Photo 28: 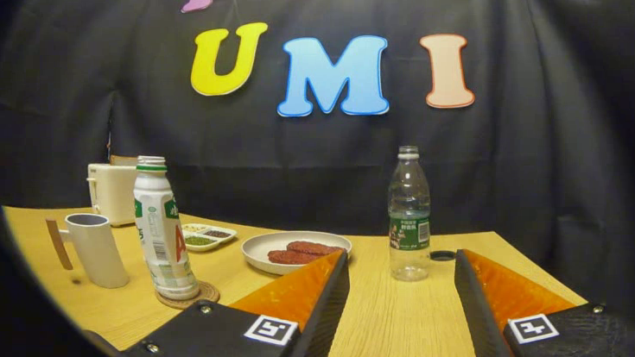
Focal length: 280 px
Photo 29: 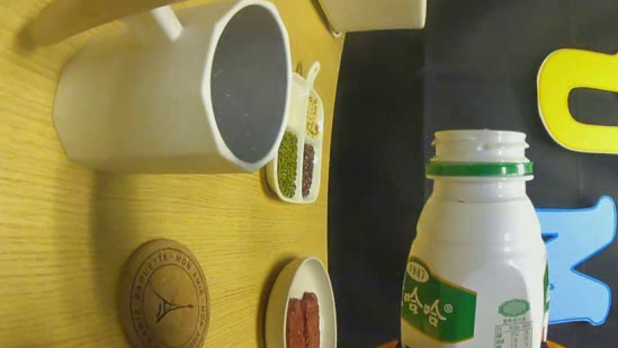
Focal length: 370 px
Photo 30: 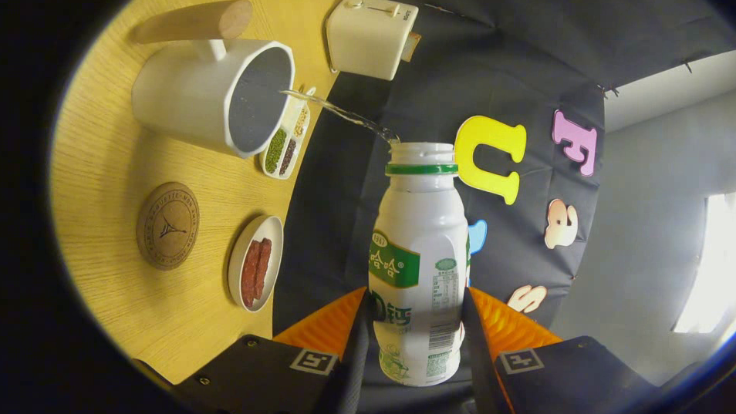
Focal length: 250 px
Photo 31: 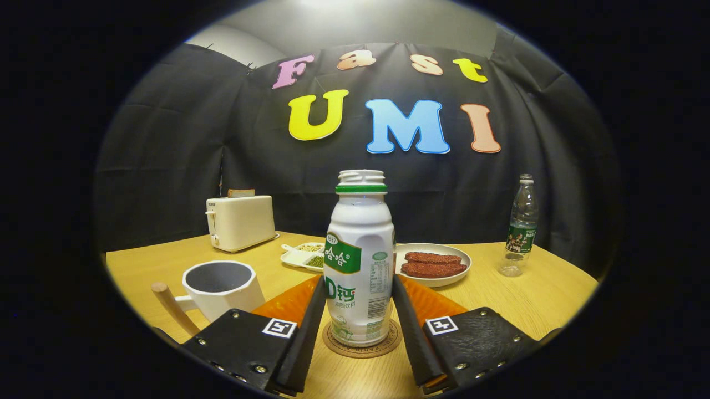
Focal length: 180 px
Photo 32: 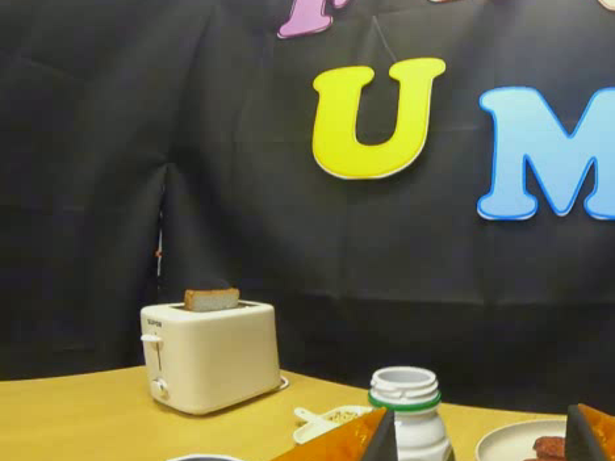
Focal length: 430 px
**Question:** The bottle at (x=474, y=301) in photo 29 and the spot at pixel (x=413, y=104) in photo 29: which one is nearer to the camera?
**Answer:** the bottle at (x=474, y=301) in photo 29

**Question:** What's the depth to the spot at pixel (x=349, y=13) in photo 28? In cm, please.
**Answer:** 87.0cm

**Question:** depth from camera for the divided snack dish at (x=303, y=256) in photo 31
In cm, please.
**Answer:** 39.9cm

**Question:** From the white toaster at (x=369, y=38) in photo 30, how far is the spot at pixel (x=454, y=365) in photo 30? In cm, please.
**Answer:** 58.9cm

